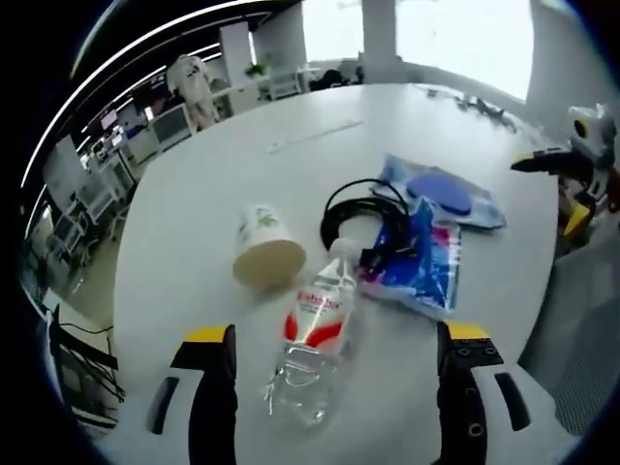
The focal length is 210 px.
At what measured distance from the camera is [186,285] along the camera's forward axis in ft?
0.750

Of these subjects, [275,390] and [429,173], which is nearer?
[275,390]

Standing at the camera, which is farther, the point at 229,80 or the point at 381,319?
the point at 229,80

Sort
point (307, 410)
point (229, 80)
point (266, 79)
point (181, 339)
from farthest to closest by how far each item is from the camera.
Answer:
point (229, 80), point (266, 79), point (181, 339), point (307, 410)

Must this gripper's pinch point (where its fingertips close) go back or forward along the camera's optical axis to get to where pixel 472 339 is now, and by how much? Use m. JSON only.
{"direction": "back", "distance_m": 0.047}

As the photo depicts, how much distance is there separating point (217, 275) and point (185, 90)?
2489 mm

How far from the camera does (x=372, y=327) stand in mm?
186

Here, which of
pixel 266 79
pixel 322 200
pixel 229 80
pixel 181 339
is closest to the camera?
pixel 181 339

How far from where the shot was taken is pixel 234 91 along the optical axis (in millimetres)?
2103

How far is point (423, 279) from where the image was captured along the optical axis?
188mm

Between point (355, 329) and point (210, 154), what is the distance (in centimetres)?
59.1

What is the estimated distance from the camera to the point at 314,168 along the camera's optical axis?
370 mm

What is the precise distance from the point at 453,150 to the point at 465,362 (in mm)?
500

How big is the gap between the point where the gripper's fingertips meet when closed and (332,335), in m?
0.023

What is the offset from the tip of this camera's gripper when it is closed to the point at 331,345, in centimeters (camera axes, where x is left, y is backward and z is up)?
(-0.3, -0.8, -2.5)

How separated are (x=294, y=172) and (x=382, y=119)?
36.9 cm

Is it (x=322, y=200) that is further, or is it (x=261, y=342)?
(x=322, y=200)

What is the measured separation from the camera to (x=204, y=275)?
237mm

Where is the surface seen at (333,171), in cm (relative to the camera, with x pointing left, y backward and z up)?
(-0.5, -35.7, 12.0)

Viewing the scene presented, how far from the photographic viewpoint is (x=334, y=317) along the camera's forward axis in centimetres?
14.4

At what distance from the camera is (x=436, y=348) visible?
16.3cm

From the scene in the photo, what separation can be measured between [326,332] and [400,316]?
91 millimetres

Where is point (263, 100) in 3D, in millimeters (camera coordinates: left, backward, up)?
(1017, -2449, 2079)

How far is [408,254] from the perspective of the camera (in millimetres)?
214

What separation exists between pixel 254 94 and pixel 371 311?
3249 millimetres

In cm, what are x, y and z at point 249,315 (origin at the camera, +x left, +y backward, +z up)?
(8.9, -20.2, -8.4)

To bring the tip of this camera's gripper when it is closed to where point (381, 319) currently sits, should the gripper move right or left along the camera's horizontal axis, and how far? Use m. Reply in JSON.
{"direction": "right", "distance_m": 0.053}
